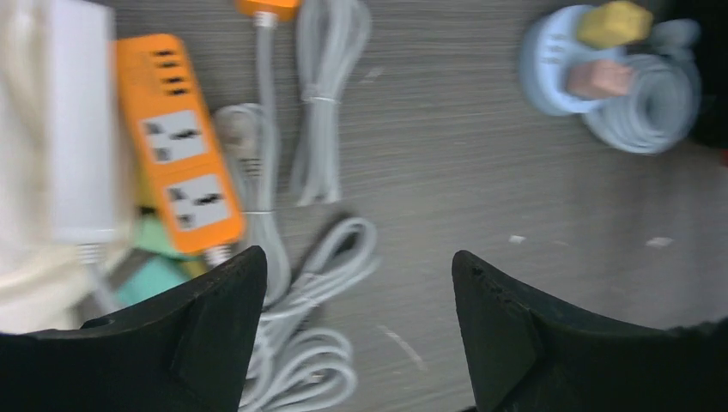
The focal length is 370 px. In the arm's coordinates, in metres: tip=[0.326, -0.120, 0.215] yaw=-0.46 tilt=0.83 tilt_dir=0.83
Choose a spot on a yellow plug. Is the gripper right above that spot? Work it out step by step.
Yellow plug: pixel (615, 25)
Going straight down, the gripper lands at: (297, 209)
Gap right in the image ≈ 0.280 m
Gap up in the image ≈ 0.169 m
Image right, in the arm's axes = (cos(yaw), sin(yaw)) = (cos(-0.46), sin(-0.46)) = (0.896, -0.444)
Image up, in the arm's axes = (-sin(yaw), cos(yaw)) = (0.444, 0.896)
Move = gap right × image right + gap up × image up = 0.280 × (0.896, -0.444) + 0.169 × (0.444, 0.896) = (0.326, 0.027) m
New position = tip + move = (0.326, -0.120) + (0.326, 0.027) = (0.652, -0.093) m
Length of the move = √(0.326² + 0.027²) = 0.327 m
Lined up (within 0.02 m)? 0.327 ≥ 0.02, so no
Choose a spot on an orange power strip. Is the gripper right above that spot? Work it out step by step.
Orange power strip: pixel (162, 103)
Going straight down, the gripper lands at: (297, 209)
Gap right in the image ≈ -0.099 m
Gap up in the image ≈ 0.082 m
Image right, in the arm's axes = (cos(yaw), sin(yaw)) = (cos(-0.46), sin(-0.46)) = (0.896, -0.444)
Image up, in the arm's axes = (-sin(yaw), cos(yaw)) = (0.444, 0.896)
Move = gap right × image right + gap up × image up = -0.099 × (0.896, -0.444) + 0.082 × (0.444, 0.896) = (-0.052, 0.117) m
New position = tip + move = (0.326, -0.120) + (-0.052, 0.117) = (0.274, -0.003) m
Length of the move = √((-0.052)² + 0.117²) = 0.128 m
Lined up (within 0.02 m)? 0.128 ≥ 0.02, so no
